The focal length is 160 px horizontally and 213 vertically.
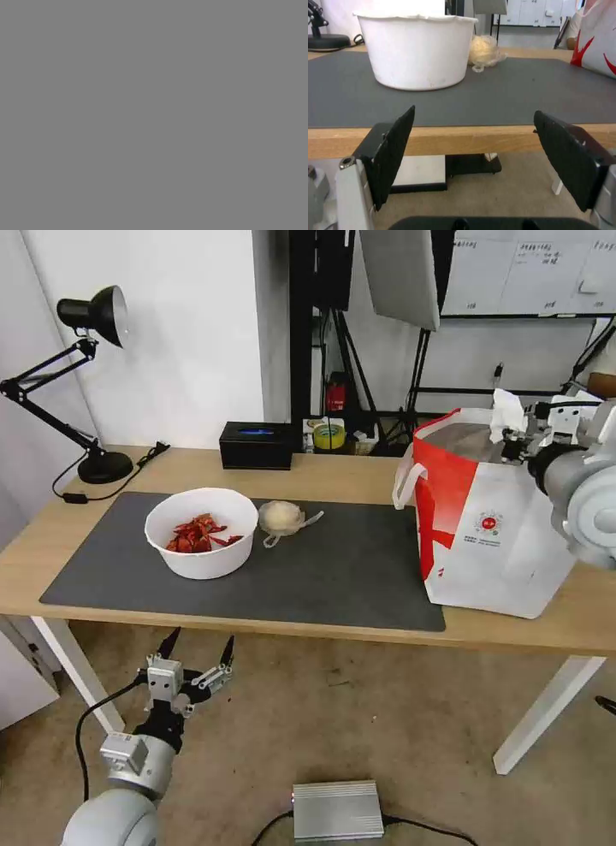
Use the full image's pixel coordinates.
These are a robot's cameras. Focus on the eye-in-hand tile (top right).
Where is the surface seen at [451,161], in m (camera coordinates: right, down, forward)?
(-0.079, 0.274, 1.244)

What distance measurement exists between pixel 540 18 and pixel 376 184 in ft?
10.572

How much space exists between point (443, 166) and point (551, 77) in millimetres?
832

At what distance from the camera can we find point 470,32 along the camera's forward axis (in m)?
0.290

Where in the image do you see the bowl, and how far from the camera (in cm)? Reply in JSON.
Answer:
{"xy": [414, 51], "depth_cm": 24.2}

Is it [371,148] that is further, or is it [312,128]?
[312,128]

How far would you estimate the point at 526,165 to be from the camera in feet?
4.440

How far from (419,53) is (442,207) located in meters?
0.938

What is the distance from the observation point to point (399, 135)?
10.3 cm

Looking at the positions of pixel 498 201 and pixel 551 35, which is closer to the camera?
pixel 498 201

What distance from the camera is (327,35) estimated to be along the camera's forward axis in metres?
0.595

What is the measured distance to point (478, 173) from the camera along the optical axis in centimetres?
121.5

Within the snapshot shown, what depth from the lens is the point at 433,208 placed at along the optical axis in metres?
1.012

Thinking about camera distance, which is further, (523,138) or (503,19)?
(503,19)

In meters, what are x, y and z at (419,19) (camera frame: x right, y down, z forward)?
(-0.060, -0.104, 0.222)

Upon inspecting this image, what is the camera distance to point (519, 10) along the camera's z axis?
261.1 cm

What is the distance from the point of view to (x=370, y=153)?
7.9 centimetres

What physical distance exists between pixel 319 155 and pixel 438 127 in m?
0.147
